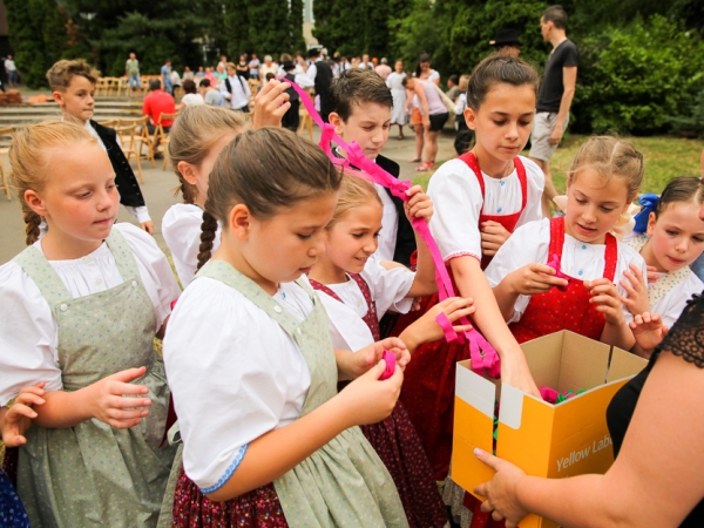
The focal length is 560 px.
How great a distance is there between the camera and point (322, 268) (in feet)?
7.21

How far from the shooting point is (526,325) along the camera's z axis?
2329 millimetres

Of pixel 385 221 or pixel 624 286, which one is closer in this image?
pixel 624 286

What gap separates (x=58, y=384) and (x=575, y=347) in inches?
68.9

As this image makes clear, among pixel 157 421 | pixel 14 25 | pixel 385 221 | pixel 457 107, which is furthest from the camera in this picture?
pixel 14 25

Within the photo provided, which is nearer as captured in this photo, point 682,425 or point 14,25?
point 682,425

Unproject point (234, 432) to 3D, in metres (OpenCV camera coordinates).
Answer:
(-0.27, 0.39, 1.31)

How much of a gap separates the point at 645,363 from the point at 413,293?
37.8 inches

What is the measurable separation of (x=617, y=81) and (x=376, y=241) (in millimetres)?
12763

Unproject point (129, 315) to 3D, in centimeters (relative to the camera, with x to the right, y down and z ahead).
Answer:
(-77, 18, 198)

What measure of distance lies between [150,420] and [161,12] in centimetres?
3110

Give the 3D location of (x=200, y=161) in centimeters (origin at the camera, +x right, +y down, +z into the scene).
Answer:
(-68, -46, 255)

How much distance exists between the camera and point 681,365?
1121mm

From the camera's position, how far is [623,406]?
1354 mm

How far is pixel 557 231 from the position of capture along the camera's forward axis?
7.59ft

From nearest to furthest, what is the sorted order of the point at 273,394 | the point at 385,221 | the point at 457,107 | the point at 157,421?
1. the point at 273,394
2. the point at 157,421
3. the point at 385,221
4. the point at 457,107

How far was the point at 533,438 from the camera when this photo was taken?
60.4 inches

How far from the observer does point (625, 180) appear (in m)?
2.14

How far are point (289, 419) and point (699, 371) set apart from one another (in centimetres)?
97

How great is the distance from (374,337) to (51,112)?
20.5m

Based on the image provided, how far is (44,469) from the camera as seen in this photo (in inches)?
72.7

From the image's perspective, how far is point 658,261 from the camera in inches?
99.7

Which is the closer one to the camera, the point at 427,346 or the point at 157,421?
the point at 157,421
